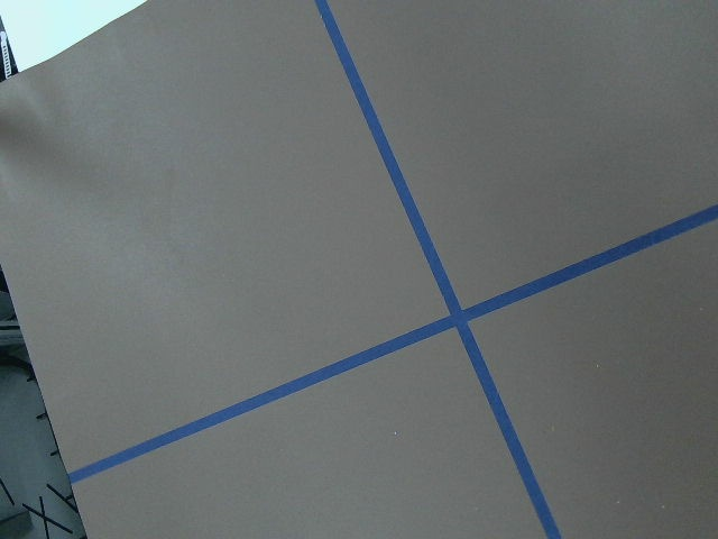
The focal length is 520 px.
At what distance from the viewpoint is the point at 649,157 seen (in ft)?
1.339

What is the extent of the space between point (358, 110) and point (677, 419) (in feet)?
1.170

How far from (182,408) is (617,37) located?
488 millimetres

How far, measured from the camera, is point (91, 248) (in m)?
0.503

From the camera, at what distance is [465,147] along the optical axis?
0.437 m

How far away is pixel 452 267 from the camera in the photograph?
434mm

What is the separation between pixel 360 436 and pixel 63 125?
41.8 centimetres

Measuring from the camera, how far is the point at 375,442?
439mm

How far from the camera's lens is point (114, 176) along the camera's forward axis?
1.646 ft

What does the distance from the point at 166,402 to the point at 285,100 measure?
29.7 cm

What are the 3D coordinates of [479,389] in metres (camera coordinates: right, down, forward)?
(0.098, 0.096, 0.425)

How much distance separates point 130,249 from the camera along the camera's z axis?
494 millimetres

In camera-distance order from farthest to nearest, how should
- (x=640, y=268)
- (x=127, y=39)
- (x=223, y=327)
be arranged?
(x=127, y=39)
(x=223, y=327)
(x=640, y=268)

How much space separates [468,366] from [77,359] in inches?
14.44

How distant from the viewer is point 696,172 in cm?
40.1

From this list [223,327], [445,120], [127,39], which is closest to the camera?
[445,120]

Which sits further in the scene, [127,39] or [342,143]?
[127,39]

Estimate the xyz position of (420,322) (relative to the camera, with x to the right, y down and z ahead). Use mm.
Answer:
(51, 43, 437)

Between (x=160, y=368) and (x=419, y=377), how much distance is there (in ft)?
0.781

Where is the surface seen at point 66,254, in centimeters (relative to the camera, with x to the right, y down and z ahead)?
(-28.5, -1.7, 50.8)

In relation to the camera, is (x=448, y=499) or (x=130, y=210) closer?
(x=448, y=499)

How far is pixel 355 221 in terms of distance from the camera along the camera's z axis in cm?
45.3

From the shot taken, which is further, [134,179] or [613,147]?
[134,179]
